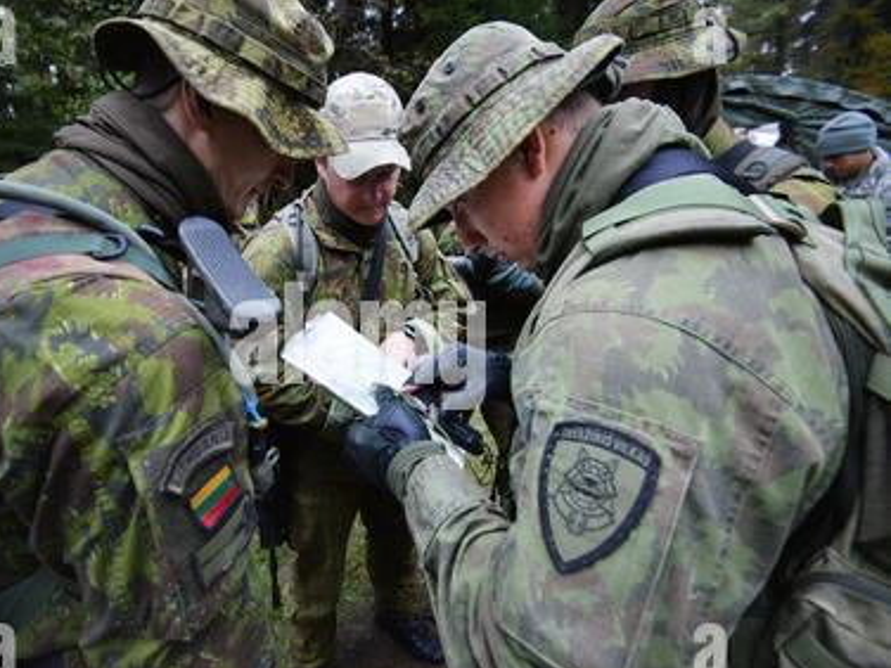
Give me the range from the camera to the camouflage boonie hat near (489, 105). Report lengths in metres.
Roughly 1.35 m
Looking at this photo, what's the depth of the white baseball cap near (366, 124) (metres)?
Roughly 2.12 m
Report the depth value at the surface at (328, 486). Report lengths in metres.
Roughly 2.15 m
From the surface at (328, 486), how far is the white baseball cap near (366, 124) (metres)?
Roughly 0.79 m
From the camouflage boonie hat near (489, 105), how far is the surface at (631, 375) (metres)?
Roughly 0.47 m
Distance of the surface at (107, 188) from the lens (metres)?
Roughly 1.31 m
